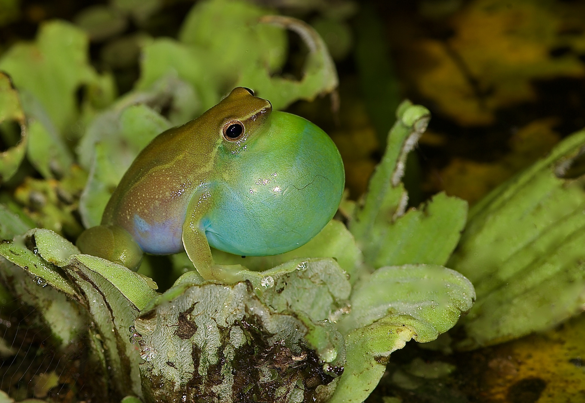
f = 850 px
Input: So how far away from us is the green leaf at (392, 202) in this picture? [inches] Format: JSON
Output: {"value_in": 4.1}
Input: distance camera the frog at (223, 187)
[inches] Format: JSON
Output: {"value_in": 3.5}
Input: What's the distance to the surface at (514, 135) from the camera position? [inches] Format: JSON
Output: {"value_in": 5.3}
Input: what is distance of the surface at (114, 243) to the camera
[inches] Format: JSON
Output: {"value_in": 3.7}
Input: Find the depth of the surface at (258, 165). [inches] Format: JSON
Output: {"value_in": 3.4}
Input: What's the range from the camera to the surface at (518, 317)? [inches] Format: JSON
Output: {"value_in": 4.0}
